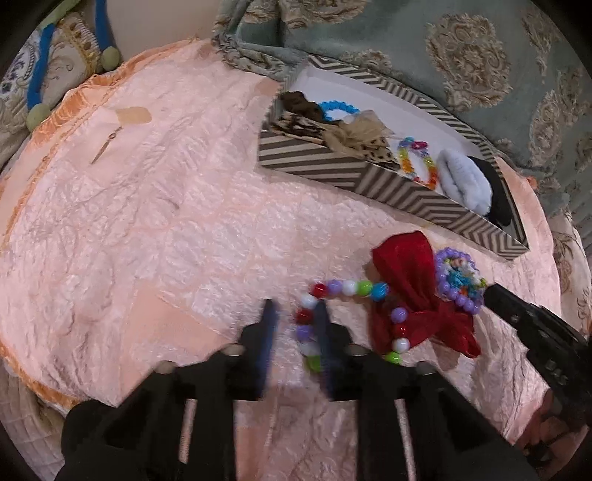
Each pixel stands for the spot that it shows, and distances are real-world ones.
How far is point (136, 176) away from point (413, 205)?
0.23 m

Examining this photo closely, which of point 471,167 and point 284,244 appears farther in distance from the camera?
point 471,167

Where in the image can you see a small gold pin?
(103, 148)

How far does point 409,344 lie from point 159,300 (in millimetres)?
144

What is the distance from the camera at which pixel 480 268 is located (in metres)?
0.18

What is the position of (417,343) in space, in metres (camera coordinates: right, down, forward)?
(0.074, 0.059, 0.116)

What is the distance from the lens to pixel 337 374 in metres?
0.07

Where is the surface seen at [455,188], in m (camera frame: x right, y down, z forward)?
(0.171, -0.064, 0.195)

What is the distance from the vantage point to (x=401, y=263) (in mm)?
131

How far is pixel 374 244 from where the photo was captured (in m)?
0.16

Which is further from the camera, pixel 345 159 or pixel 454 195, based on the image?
pixel 454 195

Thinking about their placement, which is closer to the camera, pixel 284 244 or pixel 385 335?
pixel 385 335

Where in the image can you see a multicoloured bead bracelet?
(347,286)

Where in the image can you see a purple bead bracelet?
(458,277)

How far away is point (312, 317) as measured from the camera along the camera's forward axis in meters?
0.12

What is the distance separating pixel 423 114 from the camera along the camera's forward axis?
0.902 feet

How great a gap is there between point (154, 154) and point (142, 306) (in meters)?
0.13

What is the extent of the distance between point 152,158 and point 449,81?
0.47m

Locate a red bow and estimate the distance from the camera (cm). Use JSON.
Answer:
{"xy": [407, 266], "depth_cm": 13.2}

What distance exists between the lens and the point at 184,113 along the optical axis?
19.3 centimetres

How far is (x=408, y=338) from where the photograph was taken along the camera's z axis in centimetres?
11.4

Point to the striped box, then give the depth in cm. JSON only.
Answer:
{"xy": [333, 174], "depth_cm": 16.2}
